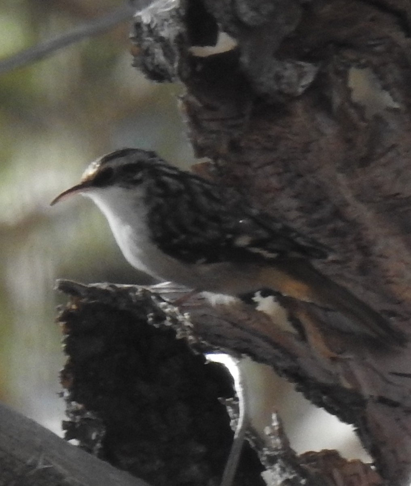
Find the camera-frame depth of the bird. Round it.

37 centimetres.

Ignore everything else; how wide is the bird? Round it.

3 centimetres.

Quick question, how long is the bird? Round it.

12 centimetres.

